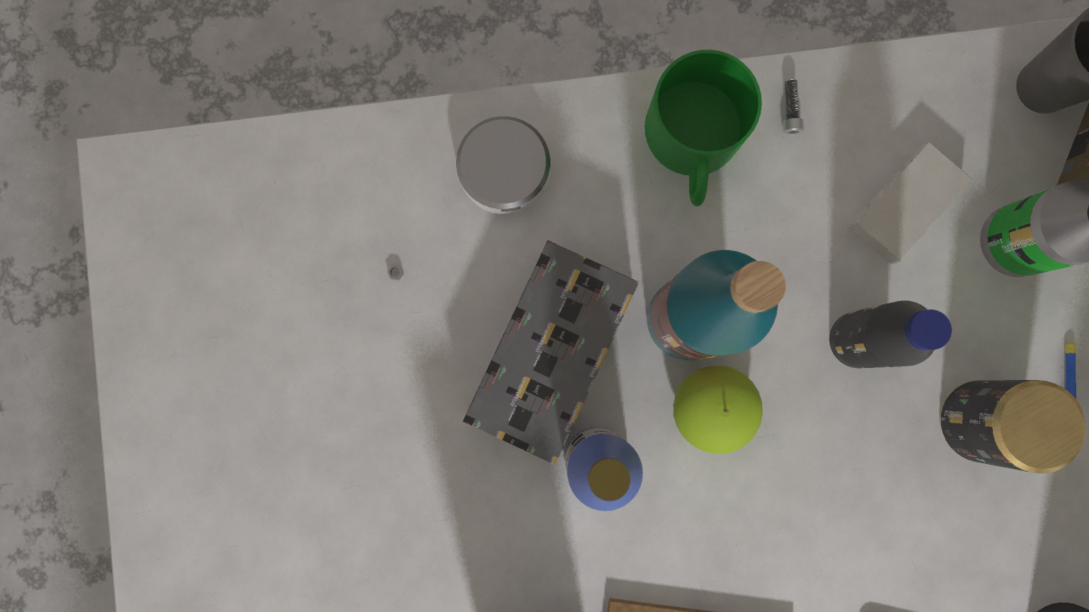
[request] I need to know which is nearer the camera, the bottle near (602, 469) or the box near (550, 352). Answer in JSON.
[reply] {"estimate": "bottle"}
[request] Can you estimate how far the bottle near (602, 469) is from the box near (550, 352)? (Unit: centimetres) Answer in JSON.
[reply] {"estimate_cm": 15.2}
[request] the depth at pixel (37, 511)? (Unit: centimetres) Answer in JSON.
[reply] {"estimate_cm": 161.8}
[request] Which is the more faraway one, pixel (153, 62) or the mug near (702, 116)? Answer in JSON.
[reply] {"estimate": "pixel (153, 62)"}
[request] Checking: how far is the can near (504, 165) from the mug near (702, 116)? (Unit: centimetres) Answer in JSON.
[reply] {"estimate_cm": 19.3}
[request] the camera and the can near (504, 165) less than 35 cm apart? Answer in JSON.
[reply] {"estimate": false}
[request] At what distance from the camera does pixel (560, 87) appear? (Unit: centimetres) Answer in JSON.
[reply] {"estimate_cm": 88.5}
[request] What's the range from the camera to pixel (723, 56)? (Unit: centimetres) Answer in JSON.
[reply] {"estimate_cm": 80.4}
